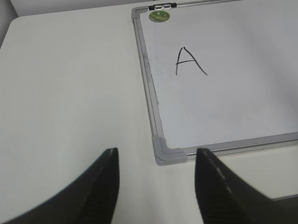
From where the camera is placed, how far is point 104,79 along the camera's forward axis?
18.67 inches

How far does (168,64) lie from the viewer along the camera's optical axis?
1.588ft

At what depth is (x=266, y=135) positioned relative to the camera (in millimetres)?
371

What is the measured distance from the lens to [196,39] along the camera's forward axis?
1.740 ft

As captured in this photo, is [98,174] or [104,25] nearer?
[98,174]

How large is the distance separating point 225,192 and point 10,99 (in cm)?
47.9

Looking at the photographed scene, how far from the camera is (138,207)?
0.32 meters

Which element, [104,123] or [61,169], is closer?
[61,169]

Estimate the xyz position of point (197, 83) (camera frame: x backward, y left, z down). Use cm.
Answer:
(-44.8, -9.5, -4.1)

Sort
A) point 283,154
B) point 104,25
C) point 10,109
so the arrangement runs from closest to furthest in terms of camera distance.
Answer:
point 283,154 → point 10,109 → point 104,25

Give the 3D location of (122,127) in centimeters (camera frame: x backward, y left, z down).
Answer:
(-40.1, 4.6, 4.0)

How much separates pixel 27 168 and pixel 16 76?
0.23 meters

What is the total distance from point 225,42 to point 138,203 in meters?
0.39

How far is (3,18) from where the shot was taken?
61.7 centimetres

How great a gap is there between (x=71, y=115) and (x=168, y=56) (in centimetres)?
23.8

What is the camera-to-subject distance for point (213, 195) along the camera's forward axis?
90 millimetres

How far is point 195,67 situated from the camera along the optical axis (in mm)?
475

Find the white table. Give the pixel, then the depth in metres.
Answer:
[70, 84], 0.471 metres
